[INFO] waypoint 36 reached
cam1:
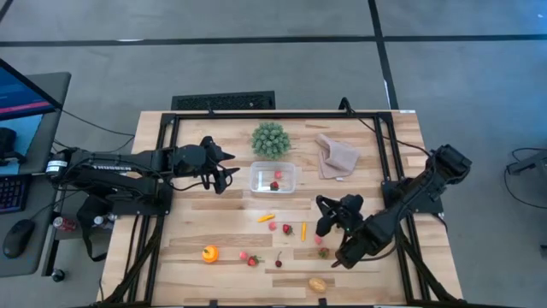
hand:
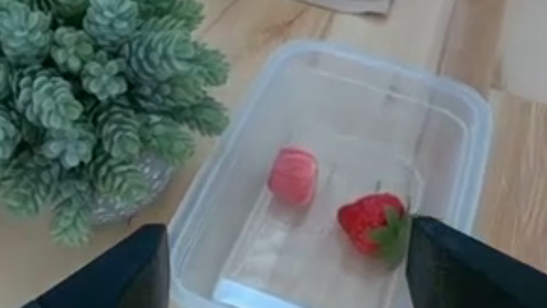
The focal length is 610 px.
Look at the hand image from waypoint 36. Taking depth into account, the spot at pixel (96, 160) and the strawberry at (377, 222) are 5.5 in apart.
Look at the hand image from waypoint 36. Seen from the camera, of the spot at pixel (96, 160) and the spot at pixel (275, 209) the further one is the spot at pixel (275, 209).
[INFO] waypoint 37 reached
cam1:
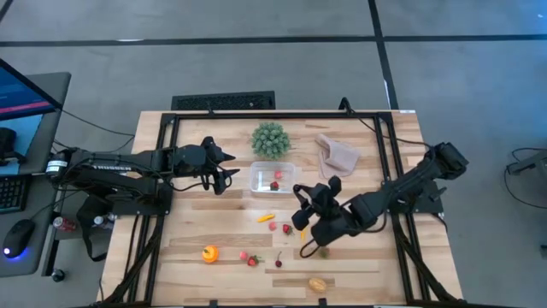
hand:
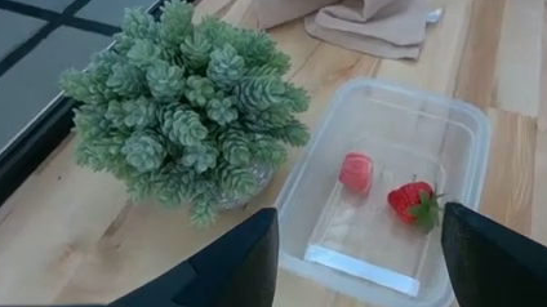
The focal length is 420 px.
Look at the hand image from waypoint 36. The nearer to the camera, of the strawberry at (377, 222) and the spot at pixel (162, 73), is the spot at pixel (162, 73).
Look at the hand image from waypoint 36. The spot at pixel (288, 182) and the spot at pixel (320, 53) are 3.0 in apart.
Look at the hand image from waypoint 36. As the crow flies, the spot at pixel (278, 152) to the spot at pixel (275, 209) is 1.2 in.
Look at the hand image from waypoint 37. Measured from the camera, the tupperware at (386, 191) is 13.0 in away.
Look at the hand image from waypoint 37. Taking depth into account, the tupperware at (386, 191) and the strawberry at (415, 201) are 1.6 in apart.
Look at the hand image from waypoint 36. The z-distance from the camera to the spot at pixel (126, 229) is 12.8 in.
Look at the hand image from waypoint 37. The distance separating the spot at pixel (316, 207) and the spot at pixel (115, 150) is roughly 6.1 in.
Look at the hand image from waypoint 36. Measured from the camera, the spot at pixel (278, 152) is 13.3 in away.
